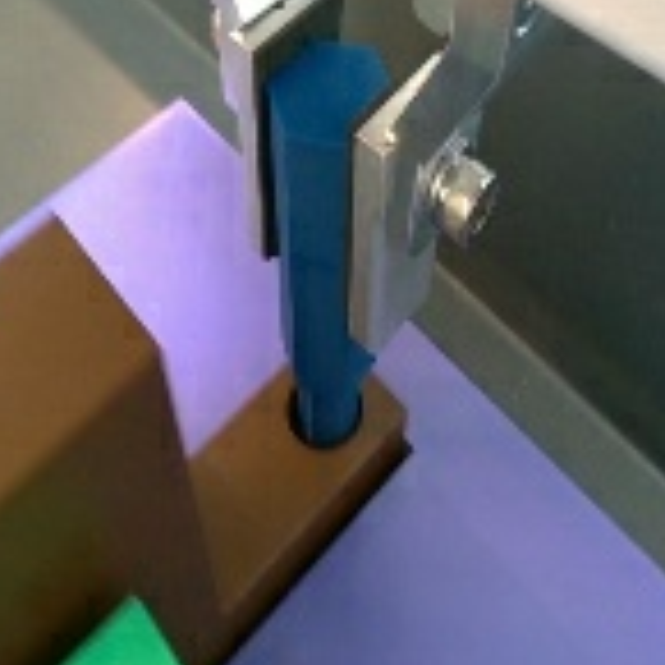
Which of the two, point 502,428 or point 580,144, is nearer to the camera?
point 502,428

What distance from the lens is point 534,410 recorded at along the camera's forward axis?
0.842 ft

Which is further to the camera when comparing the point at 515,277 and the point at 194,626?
the point at 515,277

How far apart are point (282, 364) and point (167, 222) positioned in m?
0.057

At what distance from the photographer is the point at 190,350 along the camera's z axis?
0.200 m

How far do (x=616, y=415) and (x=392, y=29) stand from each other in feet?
0.430

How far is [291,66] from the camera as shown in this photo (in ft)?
0.433

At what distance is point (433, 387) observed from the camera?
19.5 centimetres

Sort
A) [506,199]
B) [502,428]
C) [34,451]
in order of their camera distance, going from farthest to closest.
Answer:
[506,199], [502,428], [34,451]

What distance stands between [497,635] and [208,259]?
0.116 metres

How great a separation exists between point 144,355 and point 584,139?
0.182m

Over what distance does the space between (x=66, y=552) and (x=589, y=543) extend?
124 mm

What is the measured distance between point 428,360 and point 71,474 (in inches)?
4.81

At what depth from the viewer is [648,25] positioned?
0.229 feet

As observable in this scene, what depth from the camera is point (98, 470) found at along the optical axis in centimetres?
9.9

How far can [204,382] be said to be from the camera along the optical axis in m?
0.195

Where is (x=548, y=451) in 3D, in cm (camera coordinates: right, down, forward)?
(7.4, 3.1, 24.9)

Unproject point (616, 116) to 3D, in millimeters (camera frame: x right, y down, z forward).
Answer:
(87, -49, 229)

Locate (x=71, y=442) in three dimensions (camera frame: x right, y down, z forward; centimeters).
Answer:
(-3.5, 1.1, 9.3)

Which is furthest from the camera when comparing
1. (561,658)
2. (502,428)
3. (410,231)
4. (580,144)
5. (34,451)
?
(580,144)

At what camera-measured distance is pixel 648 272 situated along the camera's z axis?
233mm

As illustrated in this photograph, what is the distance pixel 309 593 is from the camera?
165 mm

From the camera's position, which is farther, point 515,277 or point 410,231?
point 515,277
